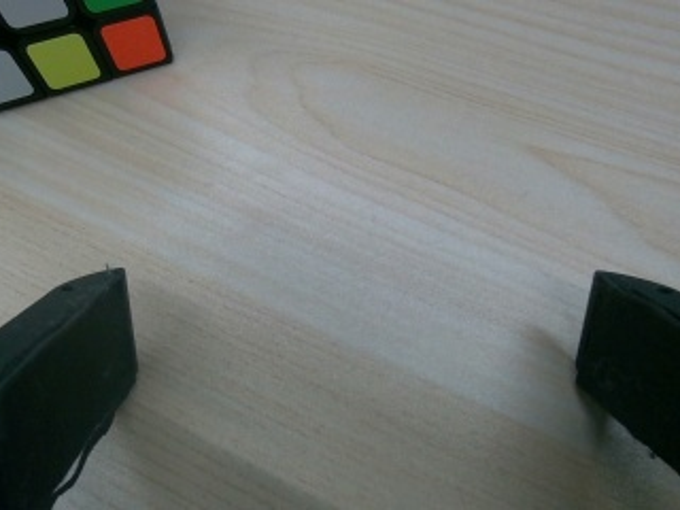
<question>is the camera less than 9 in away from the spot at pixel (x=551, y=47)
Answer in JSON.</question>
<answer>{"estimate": true}</answer>
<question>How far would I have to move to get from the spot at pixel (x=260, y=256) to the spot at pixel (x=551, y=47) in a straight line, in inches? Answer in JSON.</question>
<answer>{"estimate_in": 4.4}</answer>
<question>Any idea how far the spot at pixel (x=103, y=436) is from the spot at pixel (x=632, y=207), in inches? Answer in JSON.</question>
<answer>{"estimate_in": 5.3}</answer>
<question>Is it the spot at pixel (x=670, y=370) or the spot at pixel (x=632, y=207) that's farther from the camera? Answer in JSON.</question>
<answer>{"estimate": "spot at pixel (x=632, y=207)"}</answer>
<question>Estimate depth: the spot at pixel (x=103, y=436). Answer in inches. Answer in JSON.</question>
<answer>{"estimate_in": 3.5}</answer>
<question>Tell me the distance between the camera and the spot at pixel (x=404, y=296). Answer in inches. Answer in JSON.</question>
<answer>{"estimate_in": 4.2}</answer>
